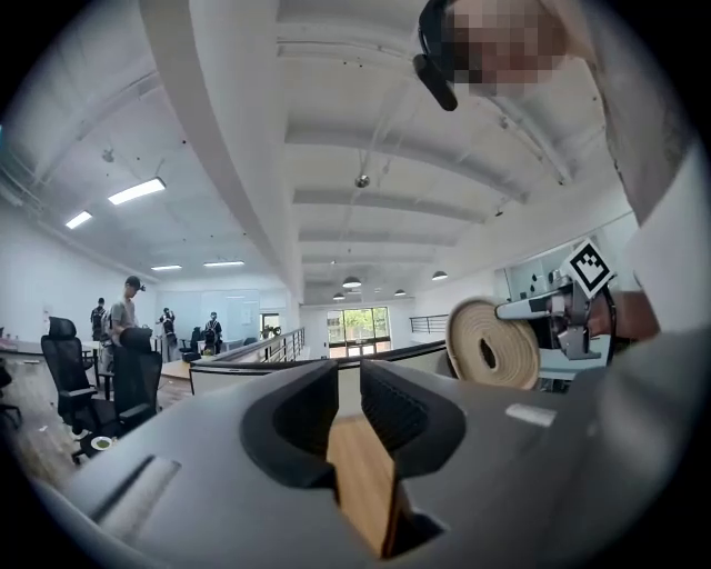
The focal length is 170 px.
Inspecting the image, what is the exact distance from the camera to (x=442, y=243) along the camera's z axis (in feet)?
18.79

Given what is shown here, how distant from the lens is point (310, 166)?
260.1 centimetres

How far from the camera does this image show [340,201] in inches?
137.11

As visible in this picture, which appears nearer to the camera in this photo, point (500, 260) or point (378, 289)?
point (500, 260)

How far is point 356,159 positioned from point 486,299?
3.20 metres

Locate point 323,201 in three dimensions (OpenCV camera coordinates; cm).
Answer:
(-62.8, -175.1, 339.4)

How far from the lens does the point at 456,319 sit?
288mm

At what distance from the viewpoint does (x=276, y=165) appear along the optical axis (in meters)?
1.77

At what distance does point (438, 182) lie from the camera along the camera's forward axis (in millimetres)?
3211

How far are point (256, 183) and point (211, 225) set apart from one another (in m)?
3.38

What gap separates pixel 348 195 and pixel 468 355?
3.88 meters

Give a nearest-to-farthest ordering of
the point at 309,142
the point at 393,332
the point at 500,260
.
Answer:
the point at 309,142 → the point at 500,260 → the point at 393,332

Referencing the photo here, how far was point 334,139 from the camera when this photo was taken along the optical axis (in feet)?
6.38

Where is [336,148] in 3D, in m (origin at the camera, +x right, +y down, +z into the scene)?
(-0.274, -2.190, 2.298)

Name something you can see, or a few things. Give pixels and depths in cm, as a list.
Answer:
- lid (491, 345): 23.6 cm

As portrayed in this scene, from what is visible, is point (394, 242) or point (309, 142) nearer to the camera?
point (309, 142)

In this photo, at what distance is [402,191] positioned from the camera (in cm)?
351.1

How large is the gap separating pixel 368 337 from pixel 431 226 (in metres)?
4.74
